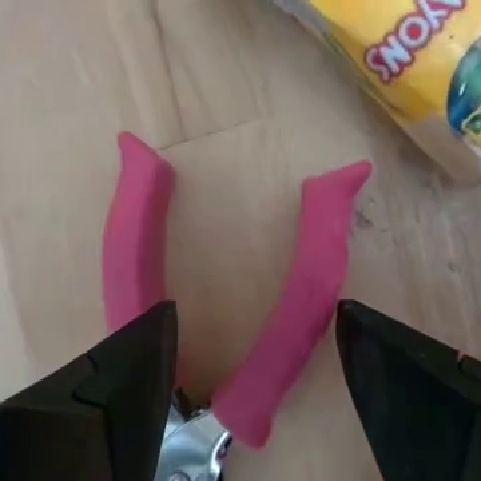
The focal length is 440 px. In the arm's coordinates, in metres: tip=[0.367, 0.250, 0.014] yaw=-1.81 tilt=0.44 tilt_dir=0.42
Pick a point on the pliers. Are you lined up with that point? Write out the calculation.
Pliers: pixel (293, 311)
Going straight down, the gripper lands at: (264, 312)
Error right in the image: about 0.010 m
Error up in the image: about 0.002 m
Image right, in the arm's axes = (cos(yaw), sin(yaw)) = (cos(-1.81), sin(-1.81)) = (-0.237, -0.972)
Image up, in the arm's axes = (-sin(yaw), cos(yaw)) = (0.972, -0.237)
Move = error right * image right + error up * image up = 0.010 * (-0.237, -0.972) + 0.002 * (0.972, -0.237) = (0.000, -0.010) m
Goal = tip + move = (0.367, 0.250) + (0.000, -0.010) = (0.367, 0.240) m
Distance to move = sqrt(0.000^2 + (-0.010)^2) = 0.010 m
Lined up (within 0.02 m)? 0.010 < 0.02, so yes
